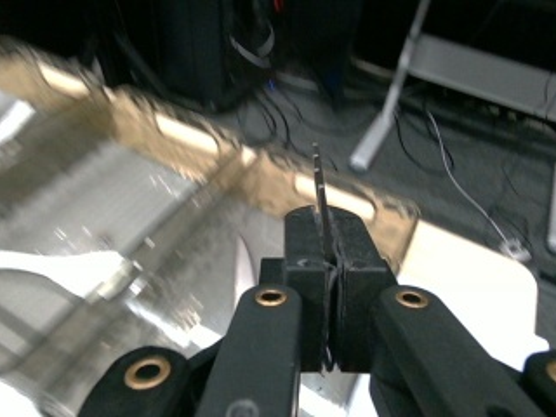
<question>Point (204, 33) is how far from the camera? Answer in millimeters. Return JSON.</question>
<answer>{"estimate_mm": 1392}</answer>
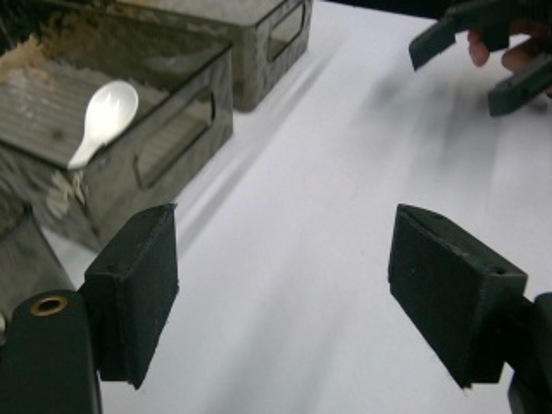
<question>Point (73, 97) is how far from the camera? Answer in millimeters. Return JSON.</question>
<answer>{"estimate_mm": 340}</answer>
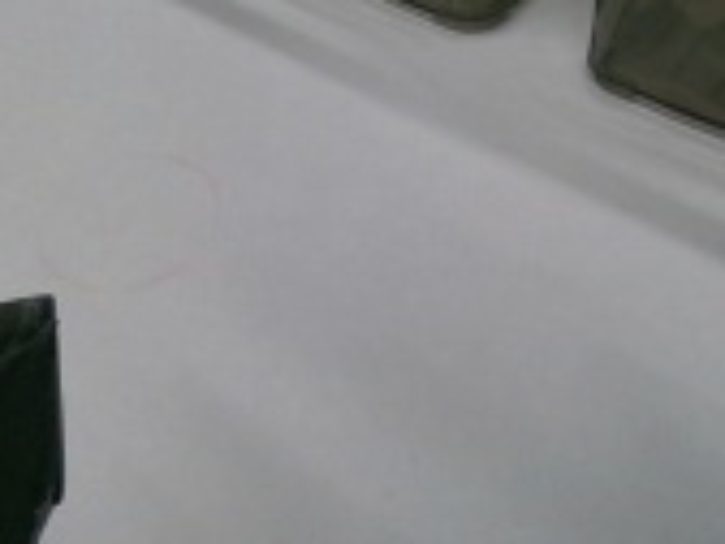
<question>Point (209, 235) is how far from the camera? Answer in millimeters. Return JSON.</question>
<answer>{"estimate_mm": 191}</answer>
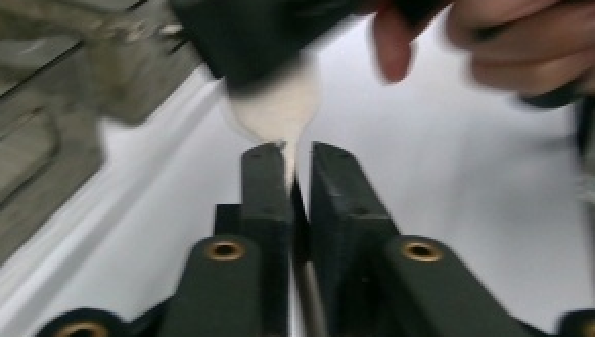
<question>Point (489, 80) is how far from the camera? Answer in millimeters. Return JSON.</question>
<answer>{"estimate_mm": 170}</answer>
